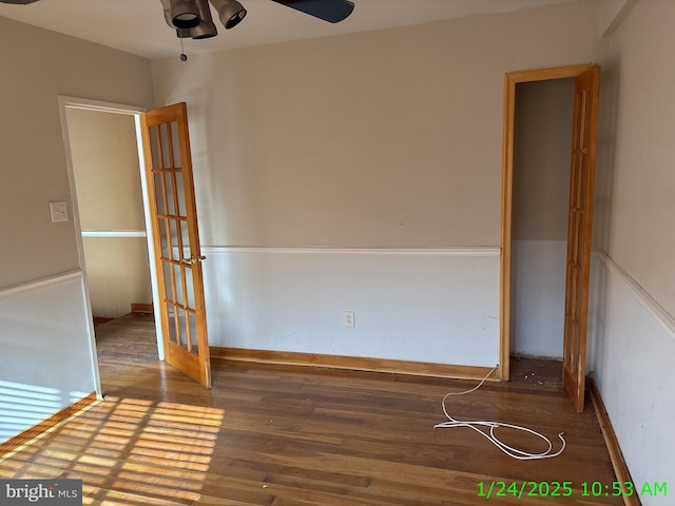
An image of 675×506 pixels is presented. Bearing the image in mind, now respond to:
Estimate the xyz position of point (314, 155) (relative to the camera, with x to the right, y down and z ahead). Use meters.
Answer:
(-0.16, -0.68, 3.36)

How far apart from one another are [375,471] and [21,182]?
2437 mm

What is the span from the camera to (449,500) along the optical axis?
210 cm

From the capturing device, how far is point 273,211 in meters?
3.52

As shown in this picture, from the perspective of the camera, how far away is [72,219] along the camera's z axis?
9.68 ft

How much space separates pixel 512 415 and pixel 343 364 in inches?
49.0

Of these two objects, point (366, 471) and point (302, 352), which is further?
point (302, 352)

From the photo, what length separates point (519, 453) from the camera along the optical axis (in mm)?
2406

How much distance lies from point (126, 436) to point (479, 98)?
9.50 feet

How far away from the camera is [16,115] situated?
2625mm

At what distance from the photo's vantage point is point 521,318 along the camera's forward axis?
357 cm

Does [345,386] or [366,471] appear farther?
[345,386]

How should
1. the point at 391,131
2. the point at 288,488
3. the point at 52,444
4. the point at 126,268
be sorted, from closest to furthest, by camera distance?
the point at 288,488, the point at 52,444, the point at 391,131, the point at 126,268

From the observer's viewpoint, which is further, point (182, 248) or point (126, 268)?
point (126, 268)

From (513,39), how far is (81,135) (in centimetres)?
401

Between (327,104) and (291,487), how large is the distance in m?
2.36

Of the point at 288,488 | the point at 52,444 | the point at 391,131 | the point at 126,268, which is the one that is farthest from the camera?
the point at 126,268

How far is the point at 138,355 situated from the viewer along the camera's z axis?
3922 mm

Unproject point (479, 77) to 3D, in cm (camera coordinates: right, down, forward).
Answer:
(88, -108, 296)

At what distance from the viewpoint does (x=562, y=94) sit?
3246 mm

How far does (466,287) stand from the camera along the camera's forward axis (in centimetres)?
320

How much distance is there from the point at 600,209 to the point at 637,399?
4.13 feet

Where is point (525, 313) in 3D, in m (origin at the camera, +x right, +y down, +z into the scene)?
(1.40, 0.45, 3.55)
